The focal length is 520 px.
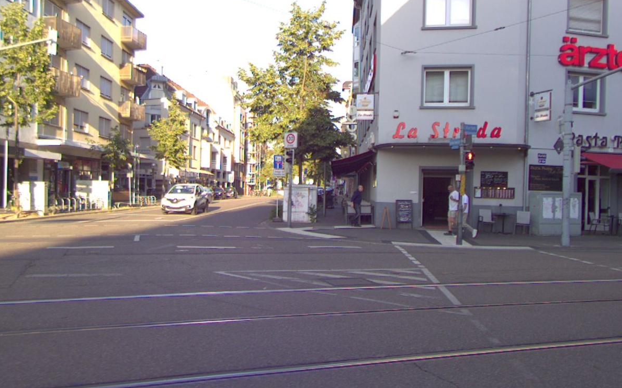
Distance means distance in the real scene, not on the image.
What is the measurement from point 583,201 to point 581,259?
12.5m

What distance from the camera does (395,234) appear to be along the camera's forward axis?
58.4ft

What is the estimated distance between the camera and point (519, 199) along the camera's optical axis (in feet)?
70.5

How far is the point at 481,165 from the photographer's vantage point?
70.4 ft

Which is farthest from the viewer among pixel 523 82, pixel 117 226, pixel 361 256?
pixel 523 82

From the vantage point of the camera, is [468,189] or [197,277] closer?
[197,277]

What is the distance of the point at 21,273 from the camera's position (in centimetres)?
754

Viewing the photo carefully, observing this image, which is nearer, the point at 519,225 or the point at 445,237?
the point at 445,237

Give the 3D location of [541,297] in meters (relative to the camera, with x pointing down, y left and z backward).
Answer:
(1.40, -3.19, -7.73)

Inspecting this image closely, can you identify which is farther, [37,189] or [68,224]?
[37,189]

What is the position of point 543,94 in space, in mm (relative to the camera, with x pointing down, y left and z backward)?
(-3651, -8698, -20789)

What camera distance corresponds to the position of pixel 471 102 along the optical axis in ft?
70.3

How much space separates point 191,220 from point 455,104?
11432 mm

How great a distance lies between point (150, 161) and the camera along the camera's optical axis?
50.9 meters

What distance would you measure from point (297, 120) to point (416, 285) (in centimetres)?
1586

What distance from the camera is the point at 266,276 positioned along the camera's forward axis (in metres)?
8.40

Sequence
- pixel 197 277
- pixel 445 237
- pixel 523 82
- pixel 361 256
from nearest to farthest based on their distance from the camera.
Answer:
pixel 197 277 → pixel 361 256 → pixel 445 237 → pixel 523 82

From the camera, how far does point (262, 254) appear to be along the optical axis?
36.4 ft

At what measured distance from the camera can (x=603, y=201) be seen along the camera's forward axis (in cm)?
2333

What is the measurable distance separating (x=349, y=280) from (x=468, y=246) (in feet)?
25.3

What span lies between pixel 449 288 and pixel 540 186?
15.5 metres

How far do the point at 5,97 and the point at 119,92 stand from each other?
876 inches

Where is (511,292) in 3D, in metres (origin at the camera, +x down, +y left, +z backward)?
(1.38, -2.87, -7.94)
